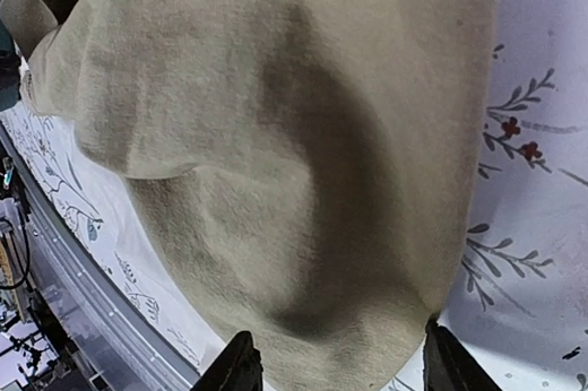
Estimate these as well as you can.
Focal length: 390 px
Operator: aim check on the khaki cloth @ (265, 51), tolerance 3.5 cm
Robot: no
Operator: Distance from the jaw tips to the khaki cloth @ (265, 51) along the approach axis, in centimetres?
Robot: 1.8 cm
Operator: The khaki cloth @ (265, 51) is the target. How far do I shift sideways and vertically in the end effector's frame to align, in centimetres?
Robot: 1.6 cm to the left, then 7.2 cm up
